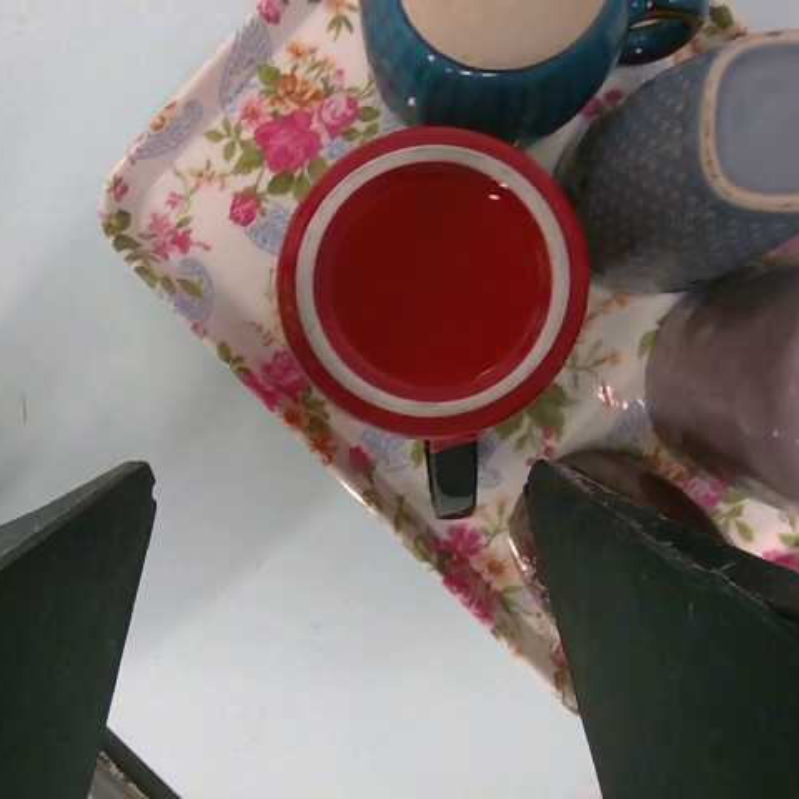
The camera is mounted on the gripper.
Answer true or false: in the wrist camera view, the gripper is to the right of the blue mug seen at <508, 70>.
false
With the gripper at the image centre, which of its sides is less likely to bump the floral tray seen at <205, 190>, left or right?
right
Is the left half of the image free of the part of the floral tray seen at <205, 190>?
no
